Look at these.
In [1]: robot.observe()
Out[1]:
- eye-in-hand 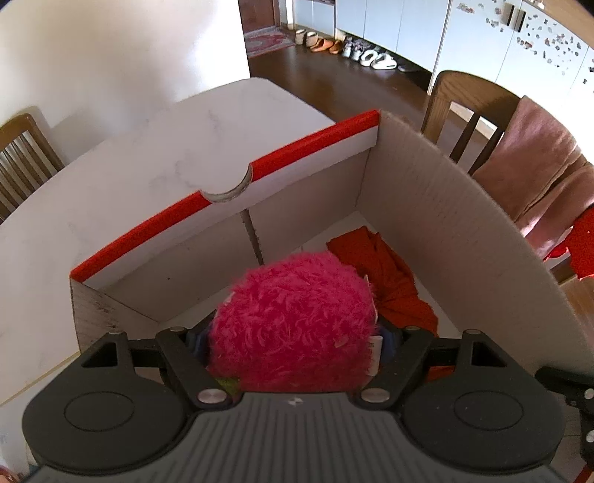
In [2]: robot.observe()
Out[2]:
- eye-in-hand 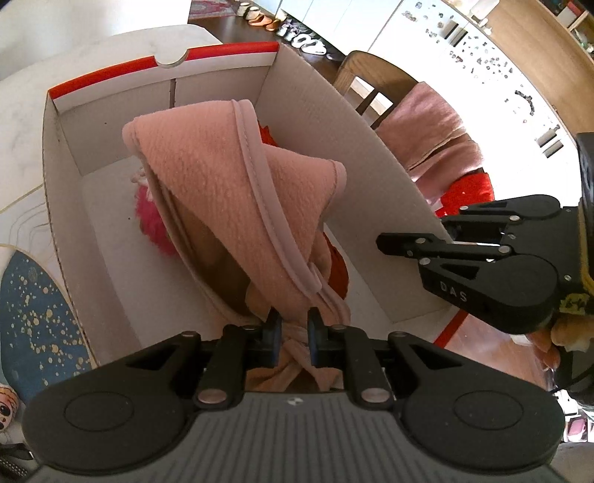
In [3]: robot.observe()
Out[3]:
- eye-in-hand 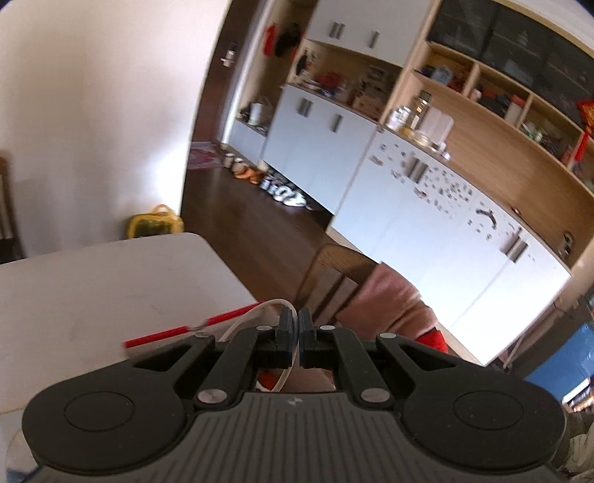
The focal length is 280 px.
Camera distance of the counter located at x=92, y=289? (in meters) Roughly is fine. 0.39 m
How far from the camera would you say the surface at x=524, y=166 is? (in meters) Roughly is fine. 1.30 m
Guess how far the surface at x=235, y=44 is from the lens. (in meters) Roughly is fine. 2.25 m
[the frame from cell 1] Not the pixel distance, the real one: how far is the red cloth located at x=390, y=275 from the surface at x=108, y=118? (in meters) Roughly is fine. 1.12 m
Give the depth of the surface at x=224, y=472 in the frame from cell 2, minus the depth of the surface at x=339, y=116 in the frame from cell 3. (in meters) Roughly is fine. -1.85 m
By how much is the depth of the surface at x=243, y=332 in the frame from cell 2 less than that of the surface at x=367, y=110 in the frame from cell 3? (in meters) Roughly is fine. 1.79 m
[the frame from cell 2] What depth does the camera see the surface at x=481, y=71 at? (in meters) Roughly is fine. 1.03 m
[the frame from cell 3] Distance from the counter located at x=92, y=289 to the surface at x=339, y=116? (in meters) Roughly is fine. 1.95 m
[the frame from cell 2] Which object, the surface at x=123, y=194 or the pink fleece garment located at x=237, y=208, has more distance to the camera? The surface at x=123, y=194
